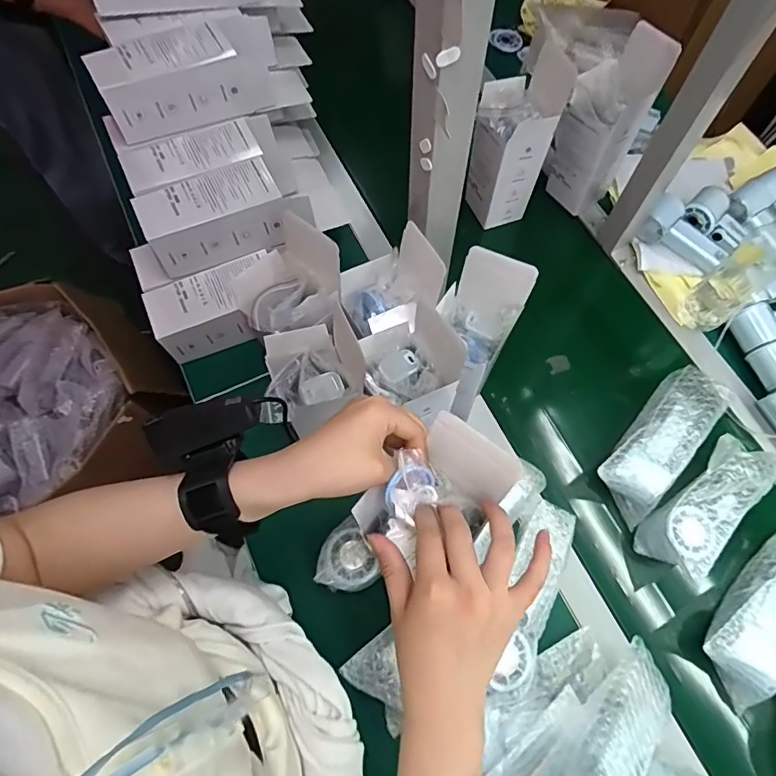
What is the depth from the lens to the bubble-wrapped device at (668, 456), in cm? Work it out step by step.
Edge pixels: (709, 379), (617, 506)
Real size across the view ≈ 19.9 cm
Apparent size = sqrt((709 - 617)^2 + (506 - 379)^2) = 157 px
Focal length ≈ 480 px
Depth = focal length * real size / apparent size = 480 * 19.9 / 157 = 60.8 cm
